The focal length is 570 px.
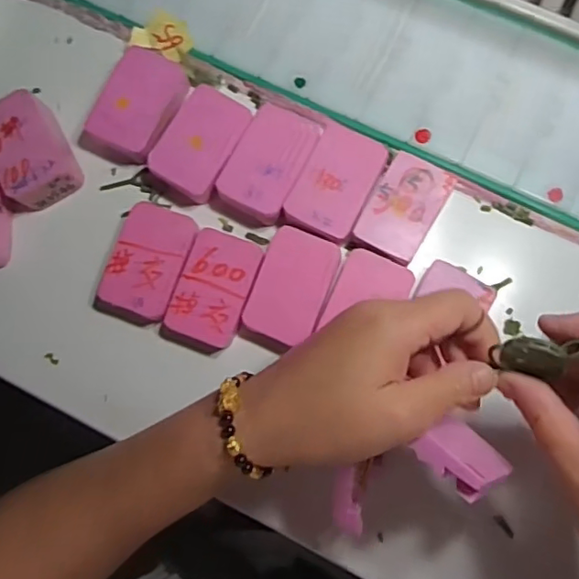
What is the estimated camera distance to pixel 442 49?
0.40m

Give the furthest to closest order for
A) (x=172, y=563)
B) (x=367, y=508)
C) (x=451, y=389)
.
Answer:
(x=172, y=563) → (x=367, y=508) → (x=451, y=389)

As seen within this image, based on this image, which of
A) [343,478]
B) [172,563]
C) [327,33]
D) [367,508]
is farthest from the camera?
[172,563]

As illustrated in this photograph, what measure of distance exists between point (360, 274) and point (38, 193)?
8.72 inches

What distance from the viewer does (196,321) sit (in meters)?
0.37

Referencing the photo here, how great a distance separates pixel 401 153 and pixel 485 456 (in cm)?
20.2

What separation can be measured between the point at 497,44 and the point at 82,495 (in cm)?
39.0

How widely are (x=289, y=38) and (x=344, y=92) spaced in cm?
5.6

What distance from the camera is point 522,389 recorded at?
0.887 feet

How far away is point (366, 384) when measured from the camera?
250 millimetres

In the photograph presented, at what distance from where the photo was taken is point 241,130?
15.14 inches

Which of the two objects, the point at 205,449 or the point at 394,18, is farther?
the point at 394,18

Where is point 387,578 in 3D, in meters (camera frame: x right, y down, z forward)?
(0.061, 0.179, 0.355)

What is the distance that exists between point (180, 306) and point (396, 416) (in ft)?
0.57

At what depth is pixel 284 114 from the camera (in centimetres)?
38.7

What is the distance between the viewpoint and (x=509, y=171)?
15.11 inches

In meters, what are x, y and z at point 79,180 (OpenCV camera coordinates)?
(-0.147, -0.076, 0.400)

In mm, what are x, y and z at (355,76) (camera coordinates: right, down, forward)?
(47, -149, 401)

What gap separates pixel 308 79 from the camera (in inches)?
15.88

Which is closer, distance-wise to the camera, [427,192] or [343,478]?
[343,478]

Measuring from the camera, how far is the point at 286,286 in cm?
37.1

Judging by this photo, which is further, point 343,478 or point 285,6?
point 285,6

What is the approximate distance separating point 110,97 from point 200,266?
135mm
